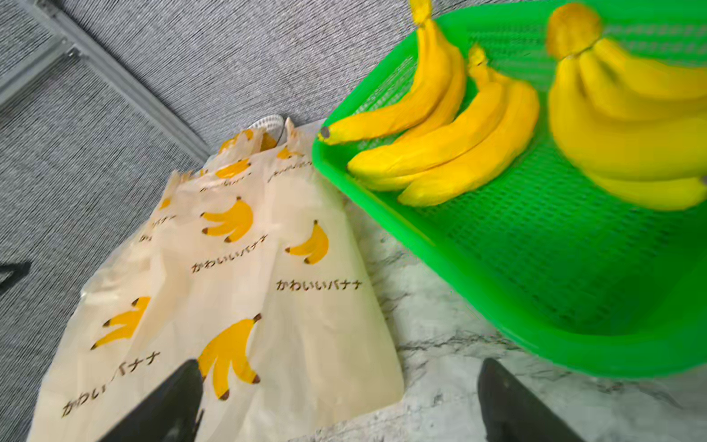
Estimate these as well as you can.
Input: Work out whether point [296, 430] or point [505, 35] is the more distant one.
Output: point [505, 35]
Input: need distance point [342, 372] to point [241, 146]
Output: 42.8 centimeters
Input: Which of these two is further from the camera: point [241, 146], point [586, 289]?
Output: point [241, 146]
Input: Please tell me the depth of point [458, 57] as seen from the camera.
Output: 37.8 centimeters
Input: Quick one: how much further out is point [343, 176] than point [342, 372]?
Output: 6.5 centimeters
